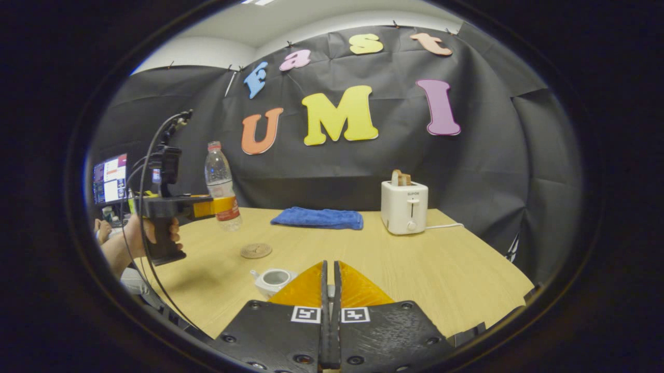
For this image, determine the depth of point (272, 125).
33.2 inches.

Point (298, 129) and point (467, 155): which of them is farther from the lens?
Point (298, 129).

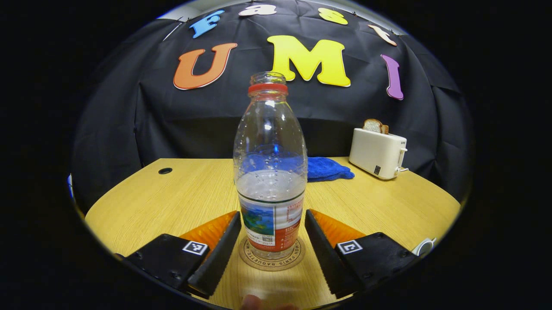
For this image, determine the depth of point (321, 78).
15.2 inches.

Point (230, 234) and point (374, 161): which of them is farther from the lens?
Point (374, 161).

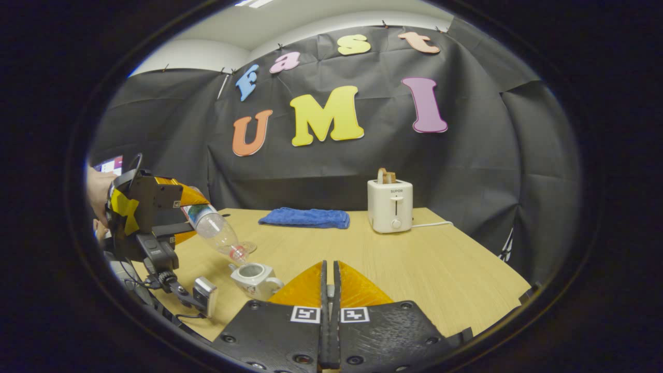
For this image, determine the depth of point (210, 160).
38.9 inches.

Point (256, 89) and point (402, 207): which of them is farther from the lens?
Point (256, 89).

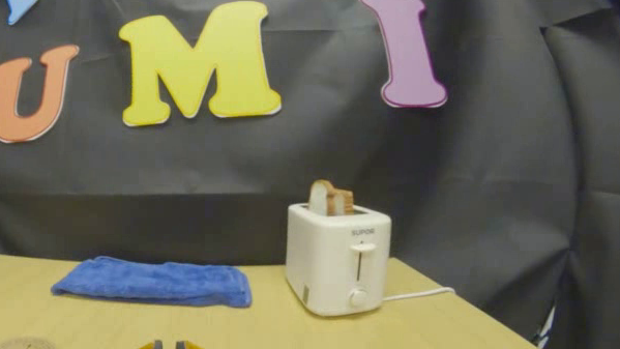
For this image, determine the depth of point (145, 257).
25.5 inches.

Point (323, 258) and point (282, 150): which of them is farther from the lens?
Point (282, 150).

